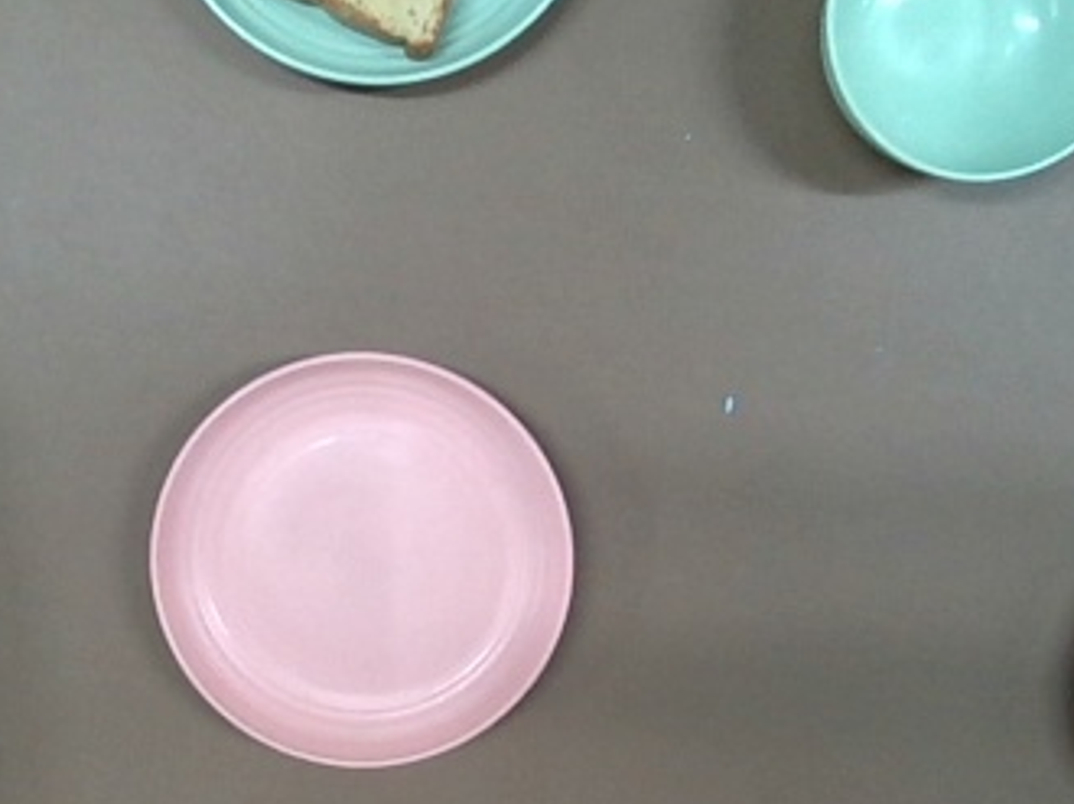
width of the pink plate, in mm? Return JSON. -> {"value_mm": 200}
